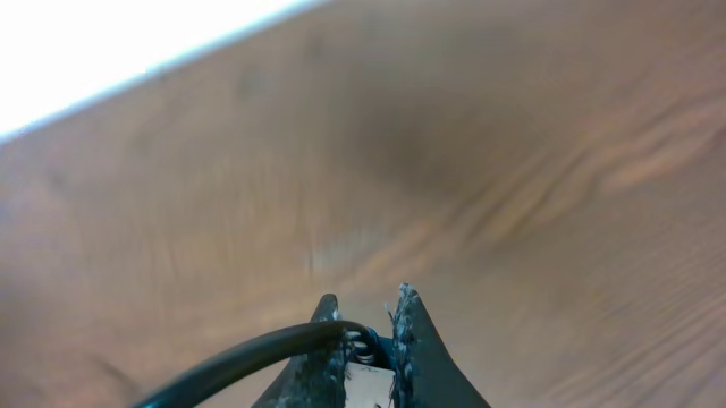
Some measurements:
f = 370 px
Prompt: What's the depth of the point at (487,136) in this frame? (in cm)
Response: 35.5

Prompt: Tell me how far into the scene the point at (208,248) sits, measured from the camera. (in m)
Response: 0.366

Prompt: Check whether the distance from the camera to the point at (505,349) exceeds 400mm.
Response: no

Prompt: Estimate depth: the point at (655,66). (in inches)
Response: 13.7

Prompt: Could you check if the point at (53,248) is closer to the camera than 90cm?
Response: yes

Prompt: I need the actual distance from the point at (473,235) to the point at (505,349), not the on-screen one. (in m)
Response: 0.097

